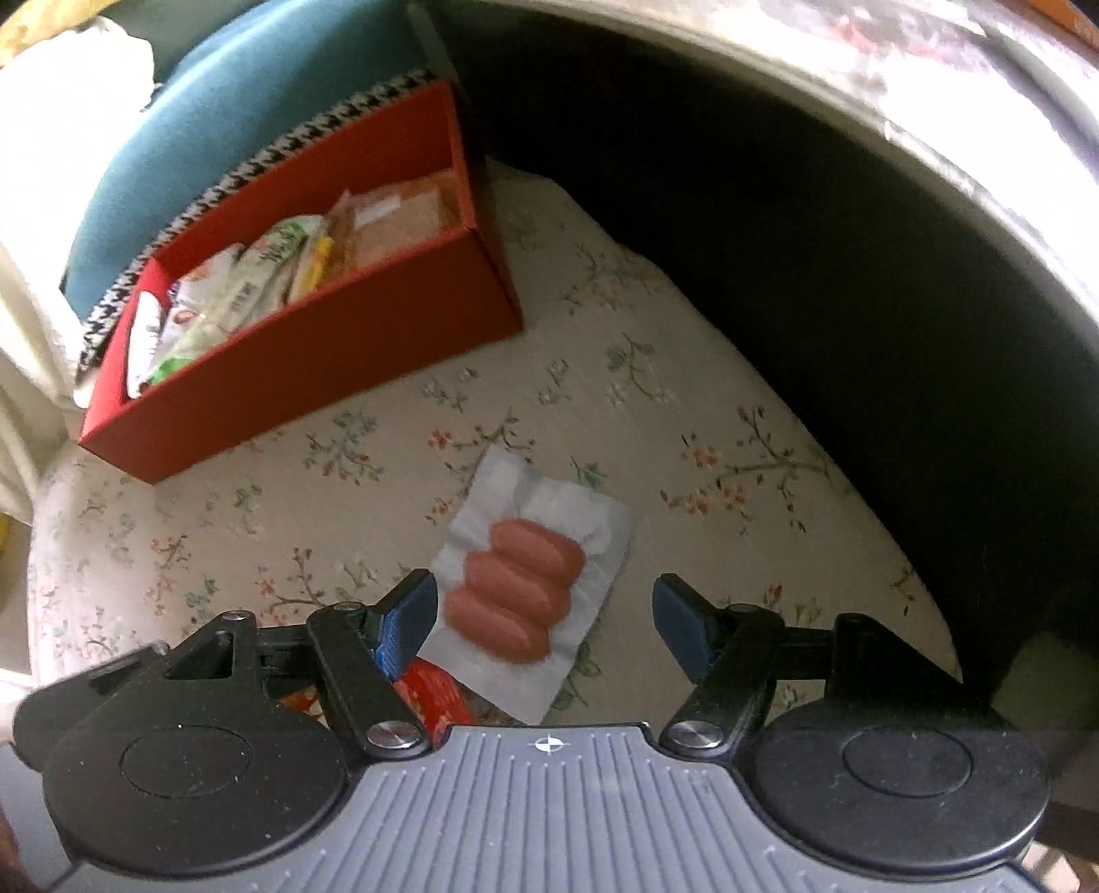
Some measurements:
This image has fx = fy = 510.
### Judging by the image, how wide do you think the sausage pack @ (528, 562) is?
6.9cm

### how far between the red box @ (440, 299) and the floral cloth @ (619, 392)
8.7cm

